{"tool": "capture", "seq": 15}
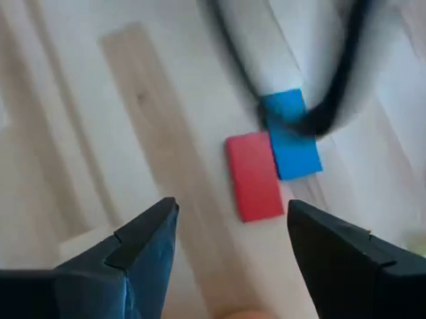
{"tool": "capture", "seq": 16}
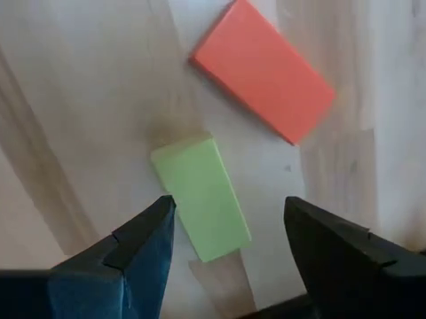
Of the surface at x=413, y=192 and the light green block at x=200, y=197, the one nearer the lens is the light green block at x=200, y=197.
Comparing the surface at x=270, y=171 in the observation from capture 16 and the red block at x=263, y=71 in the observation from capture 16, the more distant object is the surface at x=270, y=171 in the observation from capture 16.
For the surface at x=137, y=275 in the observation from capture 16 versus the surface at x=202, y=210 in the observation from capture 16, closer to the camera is the surface at x=137, y=275 in the observation from capture 16.
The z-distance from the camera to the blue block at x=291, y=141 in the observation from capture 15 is two hundred eight millimetres.
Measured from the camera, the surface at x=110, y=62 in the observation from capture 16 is one hundred seventeen millimetres away.
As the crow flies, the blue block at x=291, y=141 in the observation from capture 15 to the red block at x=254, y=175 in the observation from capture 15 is thirty-seven millimetres.
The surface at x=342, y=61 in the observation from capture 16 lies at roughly one hundred thirty-seven millimetres from the camera.
